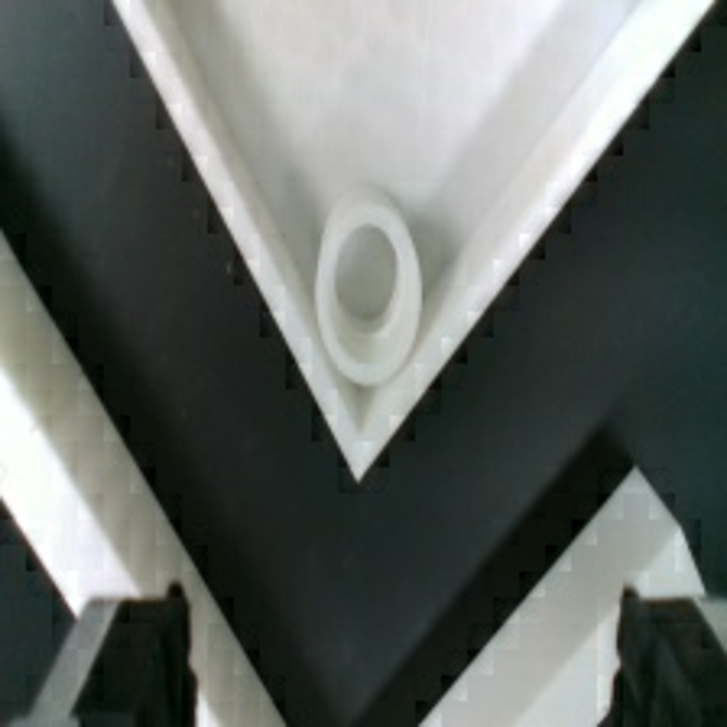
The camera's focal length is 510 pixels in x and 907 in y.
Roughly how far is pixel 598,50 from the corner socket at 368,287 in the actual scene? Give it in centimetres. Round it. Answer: 9
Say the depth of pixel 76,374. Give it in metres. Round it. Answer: 0.18
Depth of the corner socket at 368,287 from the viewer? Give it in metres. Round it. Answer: 0.19
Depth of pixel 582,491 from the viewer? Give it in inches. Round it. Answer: 8
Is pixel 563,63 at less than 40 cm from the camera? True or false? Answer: True.
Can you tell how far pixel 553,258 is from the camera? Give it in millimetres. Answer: 186
